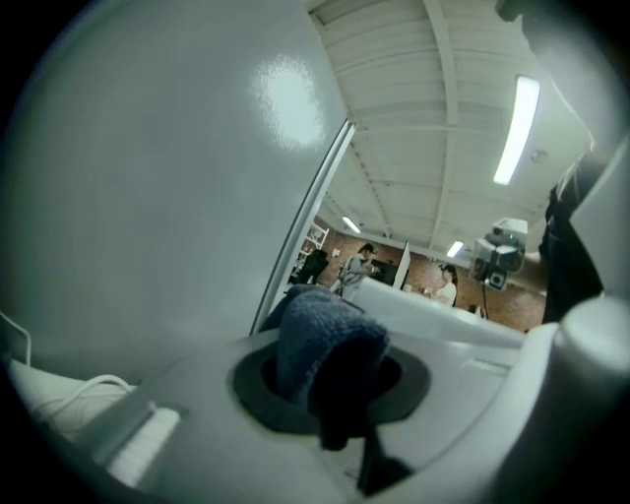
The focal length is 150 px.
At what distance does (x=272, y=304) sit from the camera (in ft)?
1.230

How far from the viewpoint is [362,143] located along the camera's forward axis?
77.52 inches

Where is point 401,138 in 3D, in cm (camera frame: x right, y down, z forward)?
(110.2, -151.8, 157.6)

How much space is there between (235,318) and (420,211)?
384.7cm

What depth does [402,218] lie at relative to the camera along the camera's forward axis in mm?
3723

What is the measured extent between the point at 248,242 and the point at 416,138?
7.661 ft

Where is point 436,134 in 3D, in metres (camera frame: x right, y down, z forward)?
(1.419, -1.411, 1.238)

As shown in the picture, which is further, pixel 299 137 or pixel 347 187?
pixel 347 187

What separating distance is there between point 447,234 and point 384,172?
2.601 m

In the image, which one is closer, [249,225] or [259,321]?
[249,225]

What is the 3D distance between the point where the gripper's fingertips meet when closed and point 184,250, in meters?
0.224

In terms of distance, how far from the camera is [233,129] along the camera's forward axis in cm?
16.9

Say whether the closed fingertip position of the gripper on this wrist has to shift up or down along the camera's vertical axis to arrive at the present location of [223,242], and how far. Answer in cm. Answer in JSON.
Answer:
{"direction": "up", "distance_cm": 6.7}

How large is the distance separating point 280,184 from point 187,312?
30.2 centimetres

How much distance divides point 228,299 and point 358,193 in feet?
12.343

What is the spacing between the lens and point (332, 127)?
34.7cm

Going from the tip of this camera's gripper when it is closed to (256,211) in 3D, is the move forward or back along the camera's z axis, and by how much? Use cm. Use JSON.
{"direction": "forward", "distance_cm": 15.4}

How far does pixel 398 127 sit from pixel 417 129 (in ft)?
0.817

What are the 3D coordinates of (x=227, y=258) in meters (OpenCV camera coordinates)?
(-0.167, 0.015, 0.246)

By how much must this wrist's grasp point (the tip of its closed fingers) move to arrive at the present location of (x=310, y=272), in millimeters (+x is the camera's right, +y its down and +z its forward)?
(-163, 328, 2461)

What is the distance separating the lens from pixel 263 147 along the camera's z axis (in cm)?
22.3

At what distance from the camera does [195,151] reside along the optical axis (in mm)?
141

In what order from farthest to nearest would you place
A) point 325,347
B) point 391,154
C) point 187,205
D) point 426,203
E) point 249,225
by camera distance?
1. point 426,203
2. point 391,154
3. point 249,225
4. point 187,205
5. point 325,347

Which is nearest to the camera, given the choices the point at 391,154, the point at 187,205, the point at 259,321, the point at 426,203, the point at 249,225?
the point at 187,205

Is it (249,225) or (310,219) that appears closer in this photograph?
(249,225)

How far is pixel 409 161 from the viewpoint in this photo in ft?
6.267

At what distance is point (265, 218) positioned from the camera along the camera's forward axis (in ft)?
0.944
